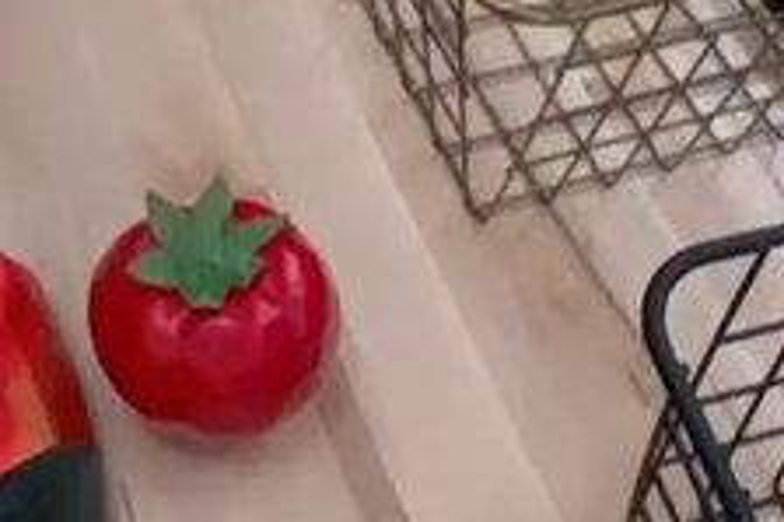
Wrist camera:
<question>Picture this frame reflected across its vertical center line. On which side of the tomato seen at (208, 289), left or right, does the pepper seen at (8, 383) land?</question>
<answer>right</answer>
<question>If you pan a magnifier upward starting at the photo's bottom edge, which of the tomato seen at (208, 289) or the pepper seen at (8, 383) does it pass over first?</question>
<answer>the pepper</answer>
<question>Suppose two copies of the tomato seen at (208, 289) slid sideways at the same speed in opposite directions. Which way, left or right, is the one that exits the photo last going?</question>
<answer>right</answer>
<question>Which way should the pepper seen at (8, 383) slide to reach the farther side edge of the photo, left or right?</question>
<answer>right</answer>
